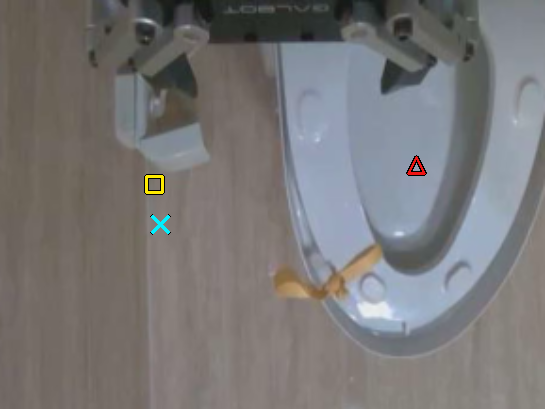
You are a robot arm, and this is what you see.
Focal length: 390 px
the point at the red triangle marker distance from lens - 0.57 m.
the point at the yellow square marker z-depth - 0.87 m.
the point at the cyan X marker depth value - 0.87 m.
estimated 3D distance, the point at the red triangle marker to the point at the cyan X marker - 0.56 m.
